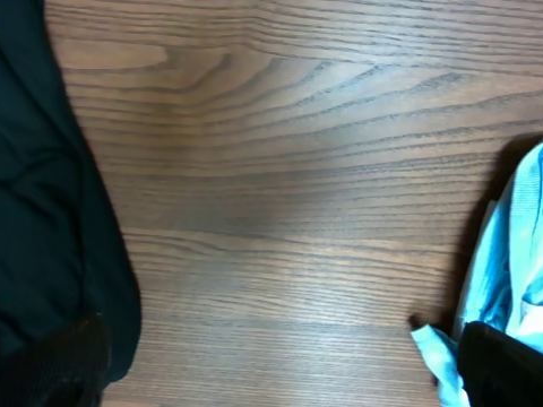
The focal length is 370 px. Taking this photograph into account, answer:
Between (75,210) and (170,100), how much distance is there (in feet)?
0.33

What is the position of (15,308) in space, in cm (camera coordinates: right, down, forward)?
(-18.5, 7.6, 27.1)

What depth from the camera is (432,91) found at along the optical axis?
233mm

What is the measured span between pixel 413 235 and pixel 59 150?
9.83 inches

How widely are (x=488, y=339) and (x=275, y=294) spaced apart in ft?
0.69

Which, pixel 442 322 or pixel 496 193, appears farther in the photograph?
pixel 442 322

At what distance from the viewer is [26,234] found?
0.26 m

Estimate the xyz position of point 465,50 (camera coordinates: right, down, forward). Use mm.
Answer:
(122, -97, 225)

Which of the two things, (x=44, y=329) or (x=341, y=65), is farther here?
(x=44, y=329)

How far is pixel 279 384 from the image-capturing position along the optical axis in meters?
0.31

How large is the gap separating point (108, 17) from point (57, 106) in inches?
2.54

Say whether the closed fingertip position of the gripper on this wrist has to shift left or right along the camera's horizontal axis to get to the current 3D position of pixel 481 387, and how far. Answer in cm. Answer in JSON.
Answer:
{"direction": "right", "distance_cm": 4.6}

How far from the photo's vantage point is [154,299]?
0.29m

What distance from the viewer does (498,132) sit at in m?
0.24

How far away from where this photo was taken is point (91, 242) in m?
0.26

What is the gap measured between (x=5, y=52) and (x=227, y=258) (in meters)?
0.19

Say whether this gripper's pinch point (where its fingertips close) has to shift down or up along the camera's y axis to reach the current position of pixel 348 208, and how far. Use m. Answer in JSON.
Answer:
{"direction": "up", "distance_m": 0.030}

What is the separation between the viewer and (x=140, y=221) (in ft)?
0.88

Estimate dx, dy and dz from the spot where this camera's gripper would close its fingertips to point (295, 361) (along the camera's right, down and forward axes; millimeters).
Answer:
(17, 95, 204)

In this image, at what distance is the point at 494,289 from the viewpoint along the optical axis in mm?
252

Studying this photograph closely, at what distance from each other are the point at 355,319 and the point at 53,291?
226 mm

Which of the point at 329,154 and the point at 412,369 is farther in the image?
the point at 412,369

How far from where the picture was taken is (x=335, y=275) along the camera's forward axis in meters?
0.28

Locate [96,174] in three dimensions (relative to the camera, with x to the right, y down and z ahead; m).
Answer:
(-0.119, -0.020, 0.255)

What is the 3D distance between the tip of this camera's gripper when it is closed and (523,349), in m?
0.05

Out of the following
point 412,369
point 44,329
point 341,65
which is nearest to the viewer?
point 341,65

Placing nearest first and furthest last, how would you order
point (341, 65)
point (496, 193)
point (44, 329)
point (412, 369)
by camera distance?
1. point (341, 65)
2. point (496, 193)
3. point (44, 329)
4. point (412, 369)
